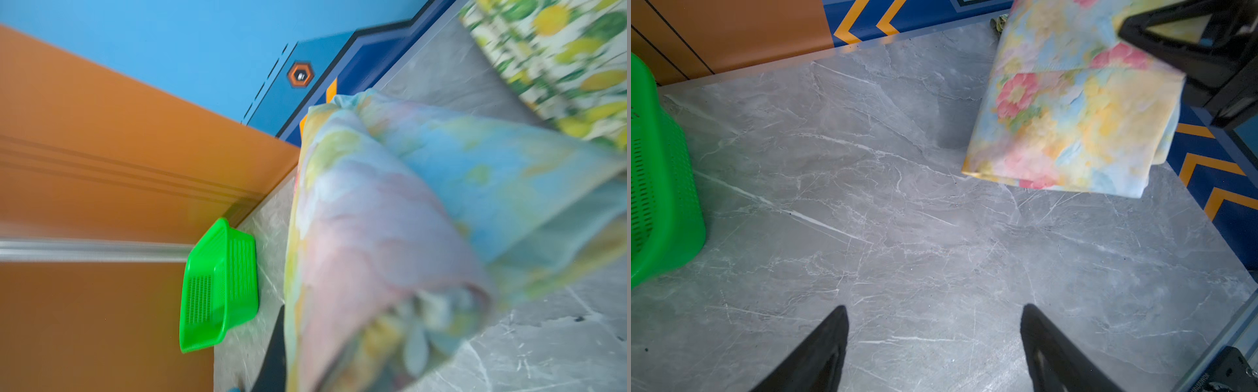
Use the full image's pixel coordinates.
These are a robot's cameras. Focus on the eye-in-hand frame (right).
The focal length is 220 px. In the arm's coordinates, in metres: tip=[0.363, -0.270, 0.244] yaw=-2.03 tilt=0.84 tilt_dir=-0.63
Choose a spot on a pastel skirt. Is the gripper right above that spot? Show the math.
Pastel skirt: pixel (1072, 129)
Where the gripper would land: (907, 291)
Error right in the image ≈ 0.139 m
Error up in the image ≈ 0.138 m
Image right, in the arm's axes = (cos(yaw), sin(yaw)) = (cos(-2.03), sin(-2.03)) = (-0.443, -0.896)
Image up, in the arm's axes = (-sin(yaw), cos(yaw)) = (0.896, -0.443)
Move = error right × image right + error up × image up = 0.139 × (-0.443, -0.896) + 0.138 × (0.896, -0.443) = (0.062, -0.186) m
Target = tip + move = (0.363, -0.270) + (0.062, -0.186) = (0.425, -0.456) m
Length of the move = √(0.062² + (-0.186)²) = 0.196 m
Lined up (within 0.02 m)? 0.196 ≥ 0.02, so no
